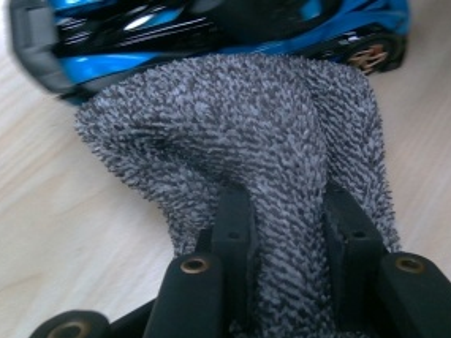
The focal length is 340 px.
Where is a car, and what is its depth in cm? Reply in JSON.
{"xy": [216, 27], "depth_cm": 11.7}
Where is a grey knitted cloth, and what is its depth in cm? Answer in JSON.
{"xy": [247, 135], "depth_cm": 8.2}
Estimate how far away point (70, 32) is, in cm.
11.7
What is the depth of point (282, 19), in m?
0.12
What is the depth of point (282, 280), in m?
0.07
